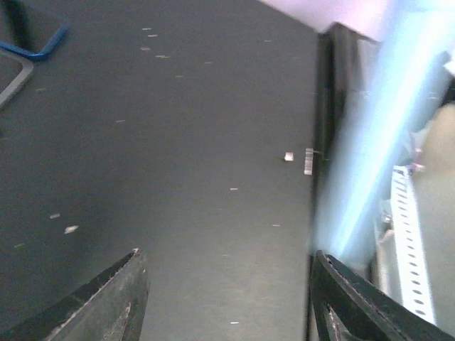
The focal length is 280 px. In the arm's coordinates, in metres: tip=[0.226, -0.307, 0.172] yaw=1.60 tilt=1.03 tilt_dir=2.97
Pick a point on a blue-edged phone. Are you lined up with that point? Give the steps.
Blue-edged phone: at (30, 31)
Where the gripper would land if lowered vertically: (166, 311)
Offset right in the image ≈ -0.191 m
Offset up in the image ≈ 0.276 m
Image right, in the arm's axes = (cos(yaw), sin(yaw)) = (cos(1.60), sin(1.60)) = (-0.029, 1.000)
Image up, in the arm's axes = (-sin(yaw), cos(yaw)) = (-1.000, -0.029)
Move = offset right × image right + offset up × image up = -0.191 × (-0.029, 1.000) + 0.276 × (-1.000, -0.029) = (-0.270, -0.199) m
Target = tip + move = (0.226, -0.307) + (-0.270, -0.199) = (-0.044, -0.506) m
Distance to move = √((-0.270)² + (-0.199)²) = 0.335 m
Lined up (within 0.02 m)? 0.335 ≥ 0.02, so no
